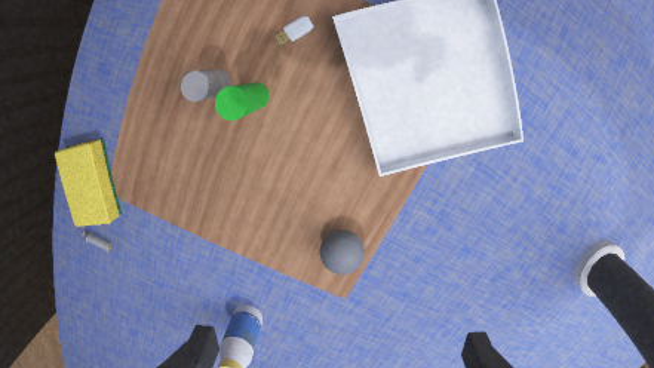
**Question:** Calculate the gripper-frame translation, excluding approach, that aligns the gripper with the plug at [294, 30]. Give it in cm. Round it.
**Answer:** It needs 5 cm left and 16 cm up.

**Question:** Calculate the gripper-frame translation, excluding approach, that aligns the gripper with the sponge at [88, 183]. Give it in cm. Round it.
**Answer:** It needs 32 cm left and 1 cm up.

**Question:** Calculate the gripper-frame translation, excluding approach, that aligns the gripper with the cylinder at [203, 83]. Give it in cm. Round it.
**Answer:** It needs 13 cm left and 11 cm up.

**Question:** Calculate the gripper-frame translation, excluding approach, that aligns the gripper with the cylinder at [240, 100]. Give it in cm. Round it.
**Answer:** It needs 8 cm left and 9 cm up.

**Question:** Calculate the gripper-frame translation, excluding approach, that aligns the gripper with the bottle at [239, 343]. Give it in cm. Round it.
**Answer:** It needs 13 cm left and 19 cm down.

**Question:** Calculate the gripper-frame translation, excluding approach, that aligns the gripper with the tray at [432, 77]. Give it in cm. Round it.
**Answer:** It needs 9 cm right and 11 cm up.

